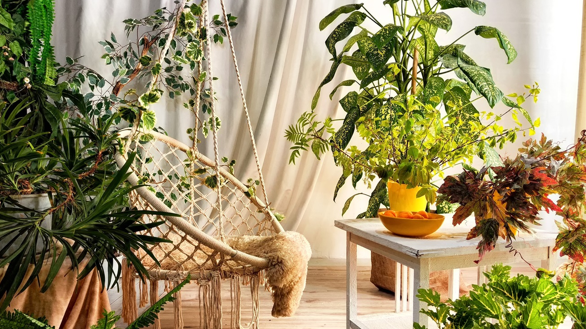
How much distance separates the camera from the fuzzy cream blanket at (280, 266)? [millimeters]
2586 mm.

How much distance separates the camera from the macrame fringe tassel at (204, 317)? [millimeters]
2561 mm.

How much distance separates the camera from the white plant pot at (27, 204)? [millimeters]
2004 mm.

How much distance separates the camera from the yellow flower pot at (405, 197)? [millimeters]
2279 mm.

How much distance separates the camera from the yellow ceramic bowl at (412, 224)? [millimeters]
2136 mm.

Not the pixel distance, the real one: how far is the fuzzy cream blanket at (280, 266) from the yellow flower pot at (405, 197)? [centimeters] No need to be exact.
67 cm.

